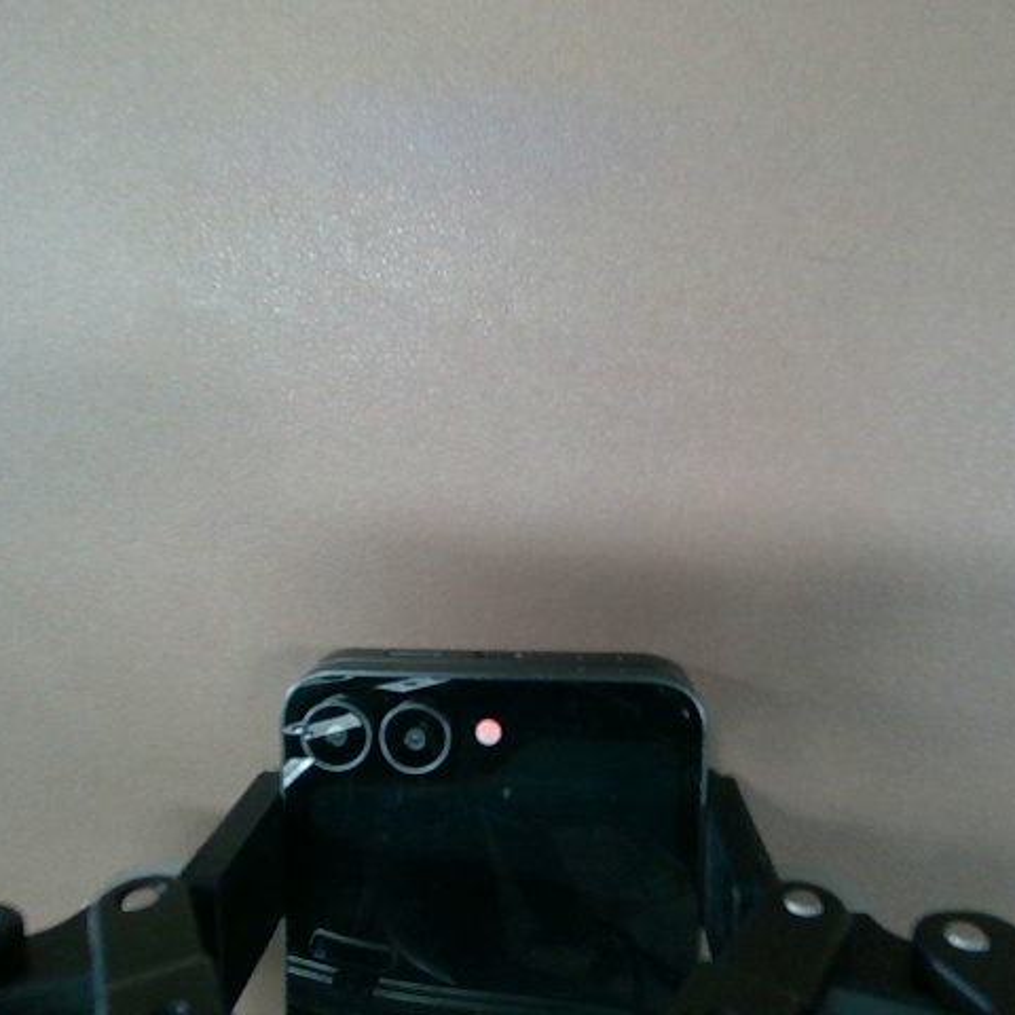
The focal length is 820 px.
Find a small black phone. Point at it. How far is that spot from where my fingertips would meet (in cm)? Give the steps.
Where the fingertips would meet: at (503, 808), depth ≈ 16.4 cm
Small black phone: at (493, 808), depth ≈ 13.6 cm
Ahead = object depth - fingertip depth = 13.6 - 16.4 = -2.8 cm
Right of the fingertips ≈ 0.0 cm
Down from the fingertips ≈ -1.0 cm
Total distance = sqrt(ahead^2 + right^2 + down^2) = sqrt((-2.8)^2 + 0.0^2 + (-1.0)^2) = 3.0 cm
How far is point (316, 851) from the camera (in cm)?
13.7
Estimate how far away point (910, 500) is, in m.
0.145
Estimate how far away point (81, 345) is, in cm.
14.7
